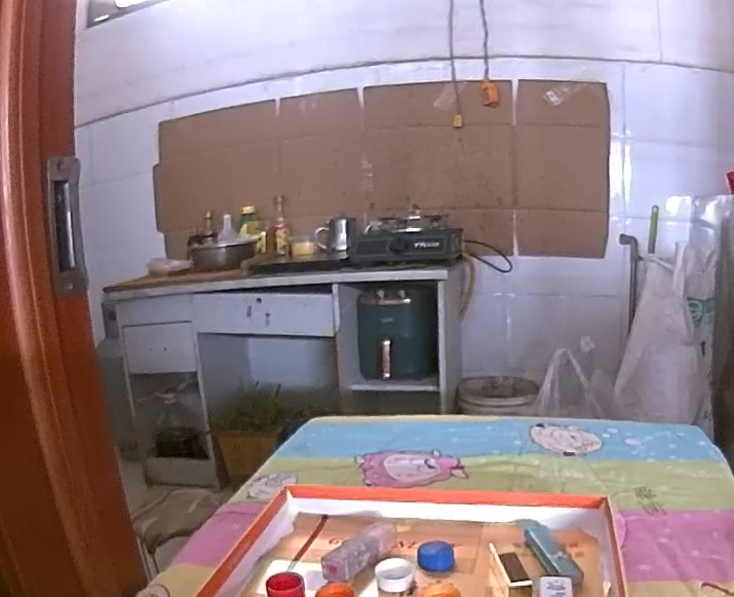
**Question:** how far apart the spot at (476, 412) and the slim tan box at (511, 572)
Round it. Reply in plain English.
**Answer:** About 1.6 meters.

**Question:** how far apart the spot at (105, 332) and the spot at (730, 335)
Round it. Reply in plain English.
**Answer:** About 2.3 meters.

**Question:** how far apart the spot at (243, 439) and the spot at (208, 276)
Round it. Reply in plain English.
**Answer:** About 0.6 meters.

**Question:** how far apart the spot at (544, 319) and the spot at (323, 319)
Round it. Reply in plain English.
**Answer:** About 0.8 meters.

